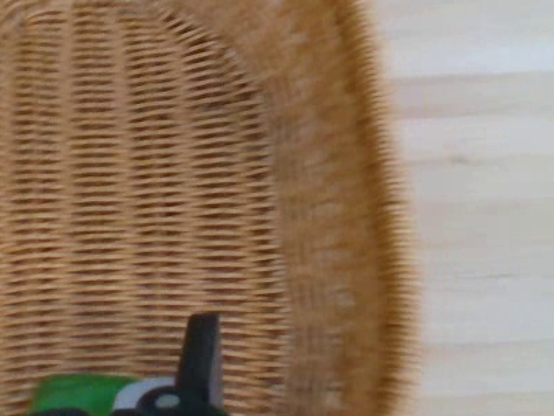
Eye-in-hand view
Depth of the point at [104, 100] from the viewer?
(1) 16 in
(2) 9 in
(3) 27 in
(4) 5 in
(1)
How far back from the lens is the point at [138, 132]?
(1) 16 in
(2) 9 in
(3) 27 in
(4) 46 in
(1)
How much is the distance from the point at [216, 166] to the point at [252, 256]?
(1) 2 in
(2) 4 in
(1)
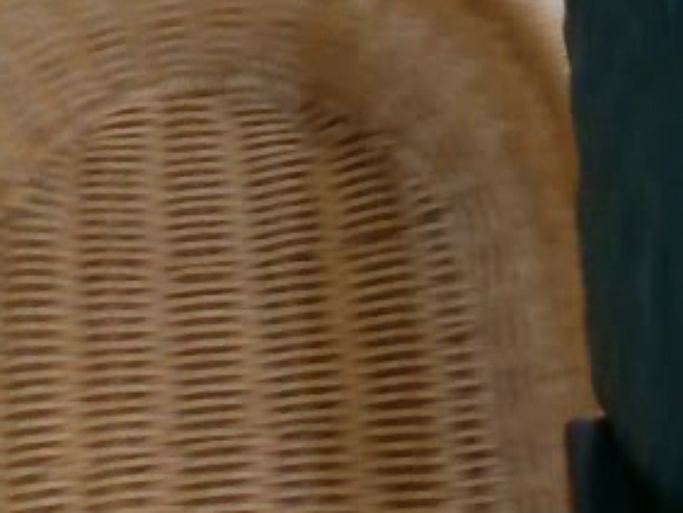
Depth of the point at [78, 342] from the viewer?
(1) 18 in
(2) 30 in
(1)
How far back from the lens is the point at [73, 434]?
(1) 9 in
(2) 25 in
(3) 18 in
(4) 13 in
(3)
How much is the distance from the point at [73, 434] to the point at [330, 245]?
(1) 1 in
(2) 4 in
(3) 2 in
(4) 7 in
(2)
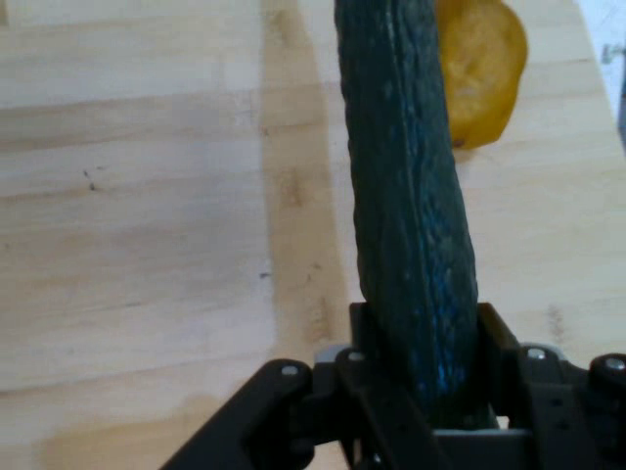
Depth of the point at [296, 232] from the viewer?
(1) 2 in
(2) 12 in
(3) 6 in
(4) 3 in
(2)
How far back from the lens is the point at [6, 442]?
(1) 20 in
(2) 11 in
(2)
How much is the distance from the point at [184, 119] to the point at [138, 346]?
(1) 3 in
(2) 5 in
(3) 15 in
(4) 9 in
(2)
